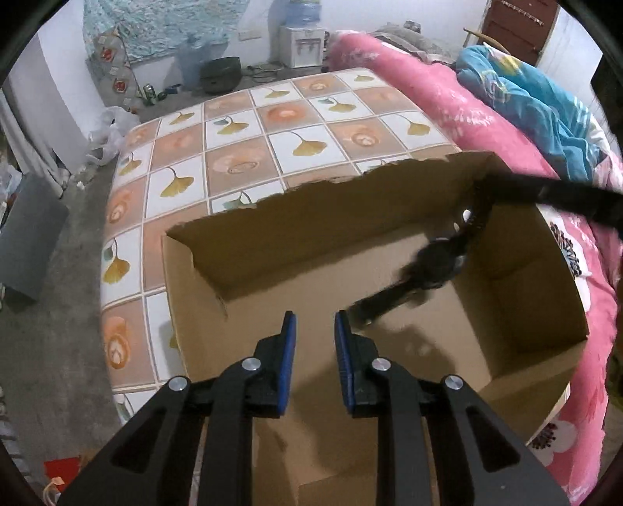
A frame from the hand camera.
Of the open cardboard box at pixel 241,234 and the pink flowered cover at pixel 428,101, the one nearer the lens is the open cardboard box.
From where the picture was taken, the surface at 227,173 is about 288mm away.
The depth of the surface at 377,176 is 159mm.
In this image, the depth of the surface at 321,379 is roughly 195mm.
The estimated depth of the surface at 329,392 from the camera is 190mm.
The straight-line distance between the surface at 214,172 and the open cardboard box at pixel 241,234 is 187mm.
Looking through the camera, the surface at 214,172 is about 289mm away.
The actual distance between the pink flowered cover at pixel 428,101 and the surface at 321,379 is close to 527mm.
